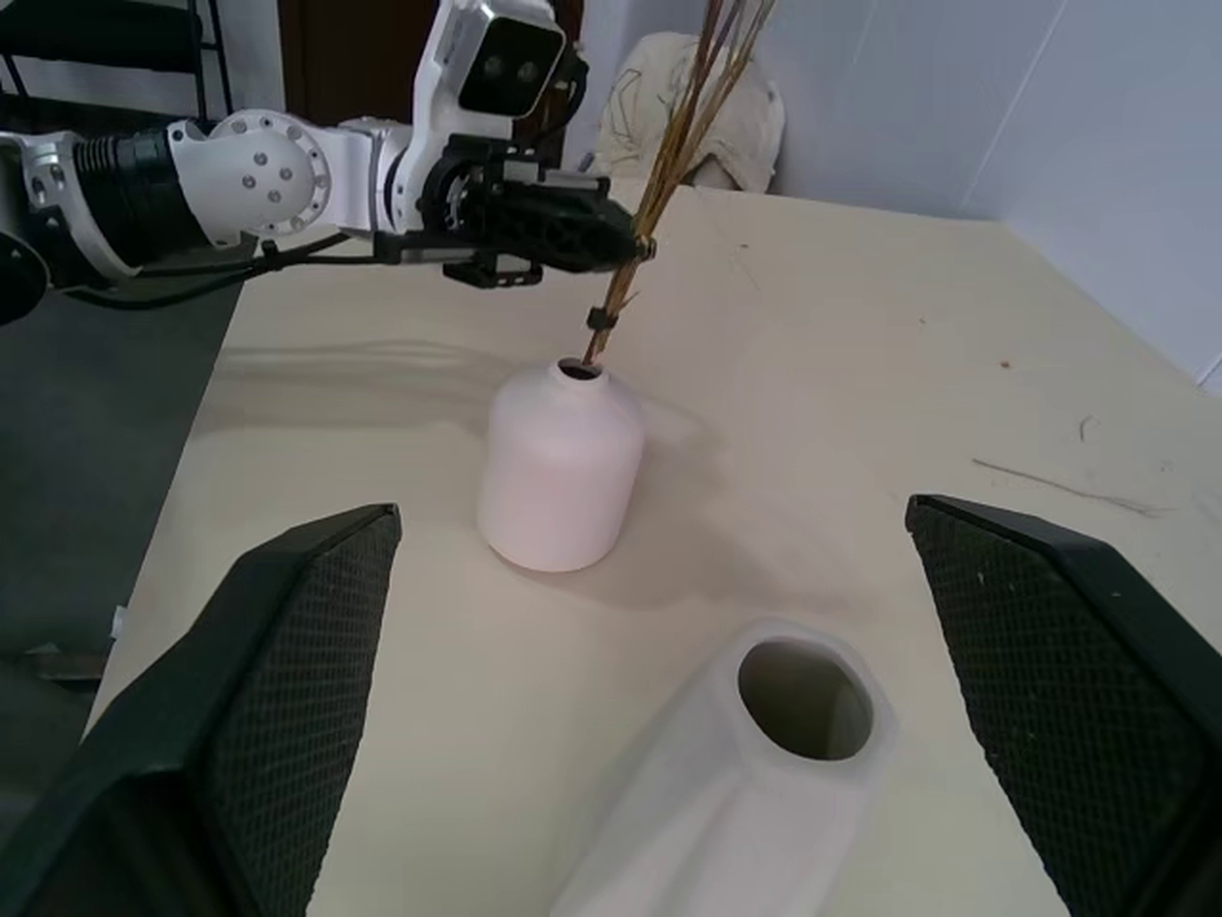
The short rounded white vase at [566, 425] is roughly 6.6 cm across.
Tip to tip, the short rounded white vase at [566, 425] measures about 10.0 cm.
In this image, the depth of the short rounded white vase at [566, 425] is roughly 31.4 cm.
